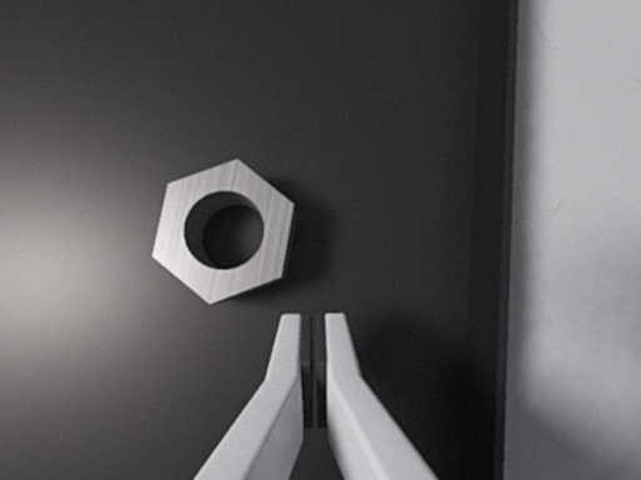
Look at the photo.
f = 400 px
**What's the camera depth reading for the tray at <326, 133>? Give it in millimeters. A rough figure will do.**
144 millimeters

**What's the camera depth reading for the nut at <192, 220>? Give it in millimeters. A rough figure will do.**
125 millimeters

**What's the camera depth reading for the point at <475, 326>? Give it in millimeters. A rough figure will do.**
130 millimeters

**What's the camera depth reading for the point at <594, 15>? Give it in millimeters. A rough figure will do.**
155 millimeters

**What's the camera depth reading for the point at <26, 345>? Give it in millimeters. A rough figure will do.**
133 millimeters

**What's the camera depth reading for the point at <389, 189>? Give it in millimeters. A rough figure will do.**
142 millimeters

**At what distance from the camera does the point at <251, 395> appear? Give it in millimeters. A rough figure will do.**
132 millimeters

